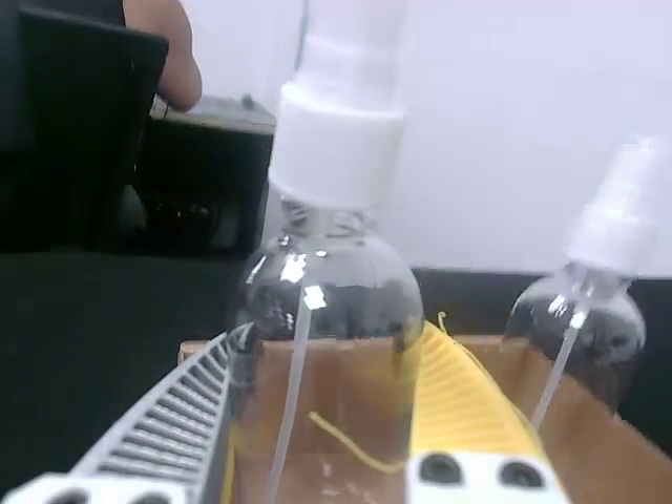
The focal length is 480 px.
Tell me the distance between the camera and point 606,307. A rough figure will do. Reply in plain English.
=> The camera is separated from point 606,307 by 15 cm.
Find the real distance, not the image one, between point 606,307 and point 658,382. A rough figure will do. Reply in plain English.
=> distance from point 606,307 to point 658,382 is roughly 29 cm
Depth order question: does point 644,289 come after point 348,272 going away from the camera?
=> yes
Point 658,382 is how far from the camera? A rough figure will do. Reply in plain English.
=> Point 658,382 appears at a camera distance of 37 cm.
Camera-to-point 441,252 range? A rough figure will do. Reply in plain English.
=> Judging by eye, point 441,252 is 100 cm from the camera.
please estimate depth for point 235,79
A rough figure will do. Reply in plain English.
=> The depth of point 235,79 is 156 cm.
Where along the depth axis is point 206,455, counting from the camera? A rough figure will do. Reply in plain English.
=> From the viewpoint of this photo, point 206,455 is 8 cm away.
